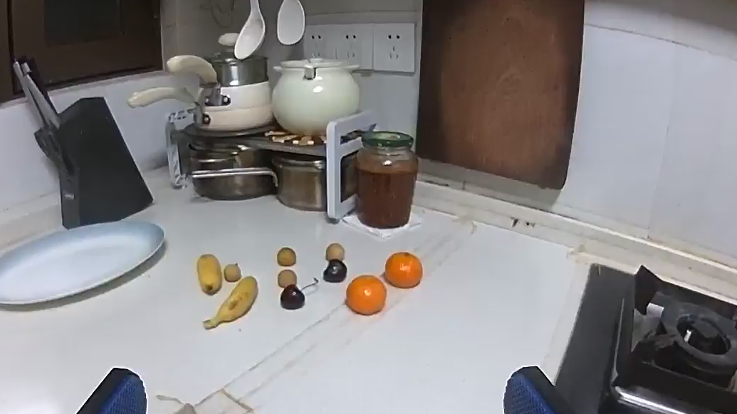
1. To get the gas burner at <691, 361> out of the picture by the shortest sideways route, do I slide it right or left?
right
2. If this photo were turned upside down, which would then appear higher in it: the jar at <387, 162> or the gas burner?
the gas burner
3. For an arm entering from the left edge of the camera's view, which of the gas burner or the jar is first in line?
the jar
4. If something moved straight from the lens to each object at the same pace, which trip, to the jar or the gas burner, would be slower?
the jar
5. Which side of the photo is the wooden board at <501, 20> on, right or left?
right
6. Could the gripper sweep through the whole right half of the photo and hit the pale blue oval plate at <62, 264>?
no
